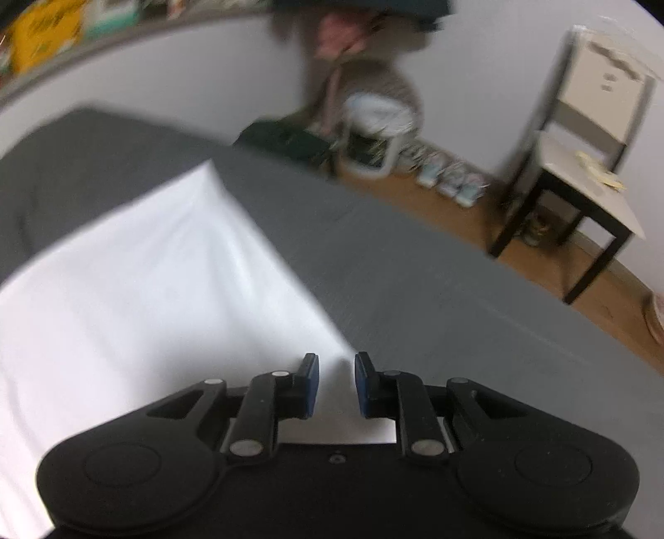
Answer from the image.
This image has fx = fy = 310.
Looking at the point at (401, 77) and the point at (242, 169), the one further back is the point at (401, 77).
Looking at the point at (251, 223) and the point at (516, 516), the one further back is the point at (251, 223).
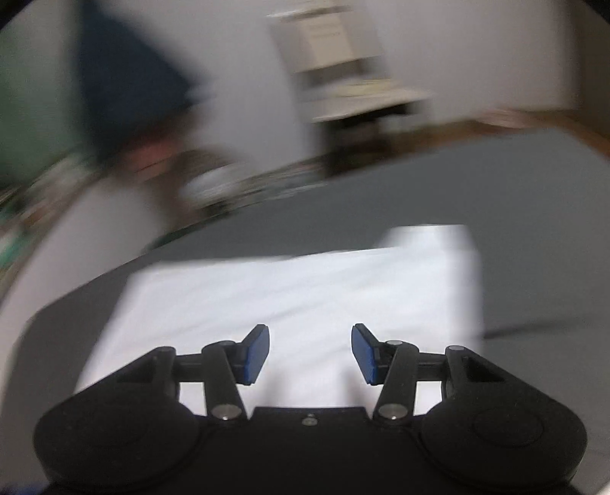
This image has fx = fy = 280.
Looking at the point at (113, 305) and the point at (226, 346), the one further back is the point at (113, 305).
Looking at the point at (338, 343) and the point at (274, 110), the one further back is the point at (274, 110).
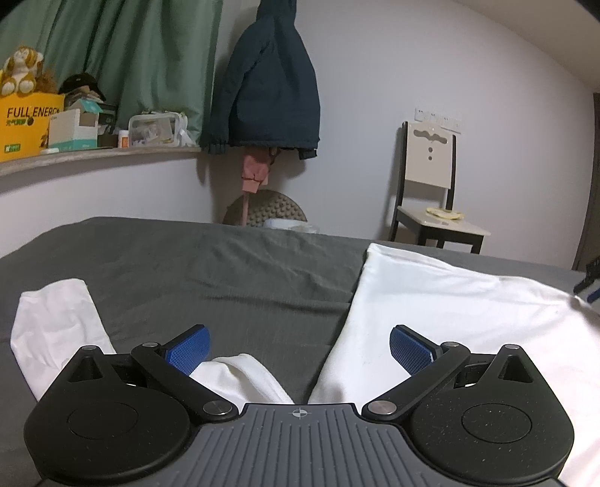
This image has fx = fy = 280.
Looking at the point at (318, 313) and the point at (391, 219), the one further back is the point at (391, 219).
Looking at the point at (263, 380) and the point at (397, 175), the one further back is the point at (397, 175).
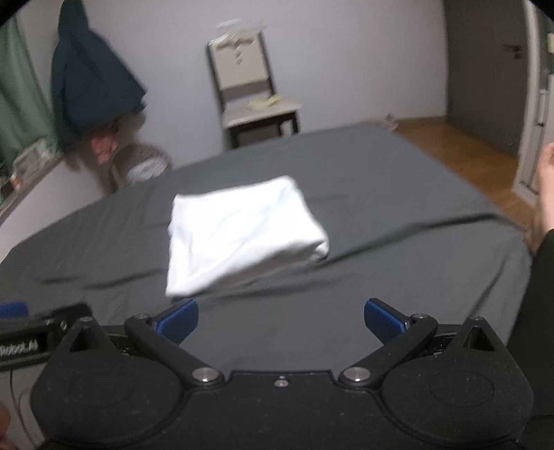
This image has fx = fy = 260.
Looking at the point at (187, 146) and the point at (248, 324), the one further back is the point at (187, 146).
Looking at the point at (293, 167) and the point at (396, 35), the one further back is the point at (396, 35).
